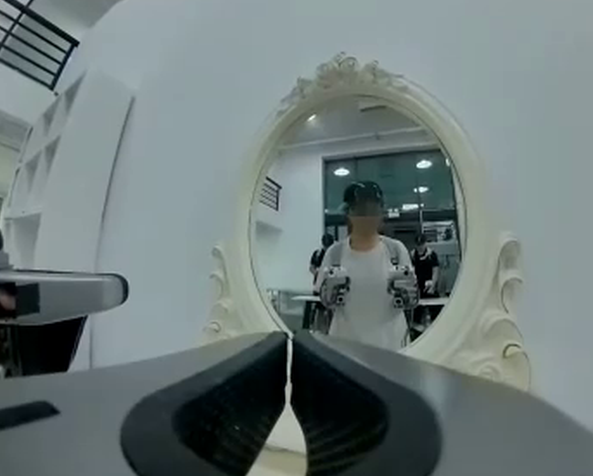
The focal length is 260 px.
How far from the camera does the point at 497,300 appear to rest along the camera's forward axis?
370 millimetres

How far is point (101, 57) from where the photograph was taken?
140.9cm

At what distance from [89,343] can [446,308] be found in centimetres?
120.3

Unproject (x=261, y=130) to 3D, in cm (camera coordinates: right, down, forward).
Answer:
(-8.5, -25.8, 59.3)

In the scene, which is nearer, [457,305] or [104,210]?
[457,305]

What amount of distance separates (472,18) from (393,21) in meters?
0.205

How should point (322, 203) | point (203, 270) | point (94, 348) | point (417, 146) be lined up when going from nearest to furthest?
point (417, 146), point (322, 203), point (203, 270), point (94, 348)

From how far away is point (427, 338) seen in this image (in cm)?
41.4

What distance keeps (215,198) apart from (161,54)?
912mm

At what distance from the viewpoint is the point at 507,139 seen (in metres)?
0.390

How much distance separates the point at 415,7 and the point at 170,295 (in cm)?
103.9

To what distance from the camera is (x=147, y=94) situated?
949mm

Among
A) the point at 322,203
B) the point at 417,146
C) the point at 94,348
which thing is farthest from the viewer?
the point at 94,348

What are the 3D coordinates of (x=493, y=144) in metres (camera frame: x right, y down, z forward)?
(0.370, -0.165, 0.399)

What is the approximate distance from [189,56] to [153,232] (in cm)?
72.2

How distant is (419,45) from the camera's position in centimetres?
47.5

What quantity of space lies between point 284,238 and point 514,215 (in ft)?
1.521

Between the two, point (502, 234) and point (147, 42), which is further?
point (147, 42)

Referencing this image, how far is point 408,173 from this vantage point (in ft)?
1.648

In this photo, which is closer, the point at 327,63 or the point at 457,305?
the point at 457,305

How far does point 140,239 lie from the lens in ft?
2.631

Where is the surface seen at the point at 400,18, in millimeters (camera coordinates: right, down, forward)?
(269, -552, 501)

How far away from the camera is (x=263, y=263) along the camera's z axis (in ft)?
1.973
